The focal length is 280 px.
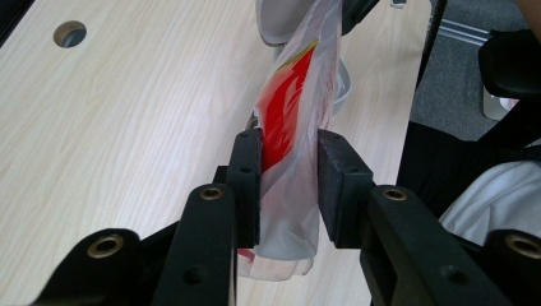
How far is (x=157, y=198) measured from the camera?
0.348m

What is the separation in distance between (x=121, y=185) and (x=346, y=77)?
300 millimetres

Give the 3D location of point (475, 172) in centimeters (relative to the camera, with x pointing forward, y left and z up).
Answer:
(42.1, -31.4, -3.0)

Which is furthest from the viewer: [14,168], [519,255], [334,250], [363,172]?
[14,168]

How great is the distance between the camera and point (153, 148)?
367 millimetres

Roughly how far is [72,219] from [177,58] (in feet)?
0.844

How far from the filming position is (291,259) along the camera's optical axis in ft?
0.357

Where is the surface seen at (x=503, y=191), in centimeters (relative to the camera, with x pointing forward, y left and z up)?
(37.1, -31.4, -5.2)

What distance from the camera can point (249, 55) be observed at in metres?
0.409

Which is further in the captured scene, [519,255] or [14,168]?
[14,168]

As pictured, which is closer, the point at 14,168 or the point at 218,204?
the point at 218,204

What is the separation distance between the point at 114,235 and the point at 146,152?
328mm

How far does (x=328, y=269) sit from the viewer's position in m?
0.325

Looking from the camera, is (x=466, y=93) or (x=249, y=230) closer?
(x=249, y=230)

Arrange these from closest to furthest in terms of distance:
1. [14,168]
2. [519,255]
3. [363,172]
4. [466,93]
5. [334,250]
[519,255]
[363,172]
[334,250]
[14,168]
[466,93]

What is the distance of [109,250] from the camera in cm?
6.1

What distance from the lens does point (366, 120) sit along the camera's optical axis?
380mm

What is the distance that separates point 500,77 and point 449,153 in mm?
141

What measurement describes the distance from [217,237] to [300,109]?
65 millimetres

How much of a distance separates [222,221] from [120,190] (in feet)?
1.104

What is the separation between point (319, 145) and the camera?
0.108 m

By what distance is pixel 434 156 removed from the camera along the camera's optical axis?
17.34 inches

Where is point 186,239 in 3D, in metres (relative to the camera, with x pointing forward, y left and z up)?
(0.061, 0.018, -0.019)
